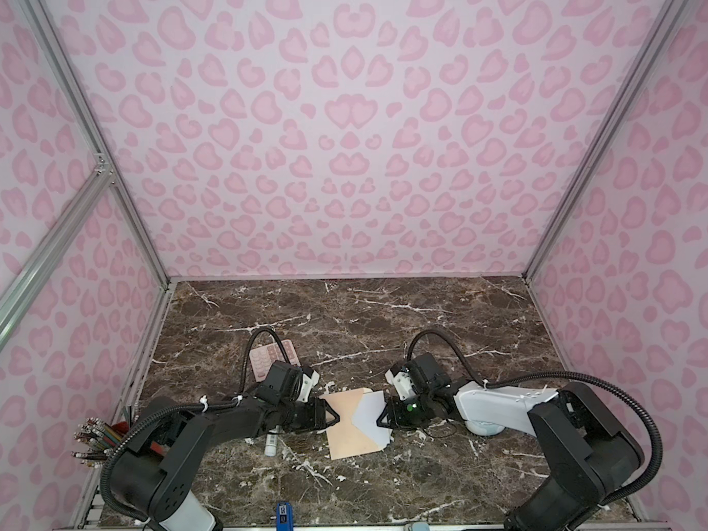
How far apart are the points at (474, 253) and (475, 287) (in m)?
0.107
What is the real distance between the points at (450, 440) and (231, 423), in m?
0.544
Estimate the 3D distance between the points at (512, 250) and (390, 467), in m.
0.778
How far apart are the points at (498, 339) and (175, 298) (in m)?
0.965
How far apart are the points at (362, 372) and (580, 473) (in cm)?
59.1
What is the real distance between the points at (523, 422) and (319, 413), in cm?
41.6
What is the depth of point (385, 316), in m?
1.133
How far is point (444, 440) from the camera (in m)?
0.892
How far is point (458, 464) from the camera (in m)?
0.859
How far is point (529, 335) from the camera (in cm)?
108.4
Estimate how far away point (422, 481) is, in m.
0.838
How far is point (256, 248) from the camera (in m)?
1.186
